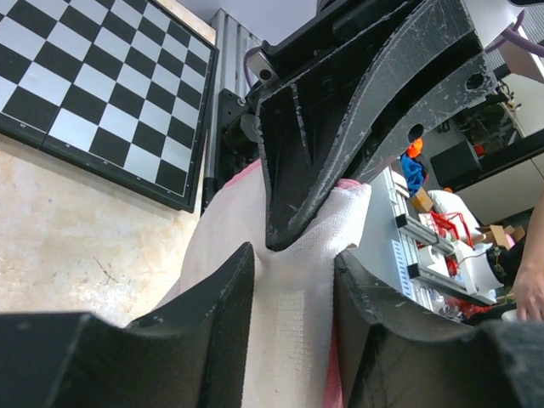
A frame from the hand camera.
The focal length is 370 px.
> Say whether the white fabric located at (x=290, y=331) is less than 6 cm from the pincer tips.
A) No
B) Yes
B
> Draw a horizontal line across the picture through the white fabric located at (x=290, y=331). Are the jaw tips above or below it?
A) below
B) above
B
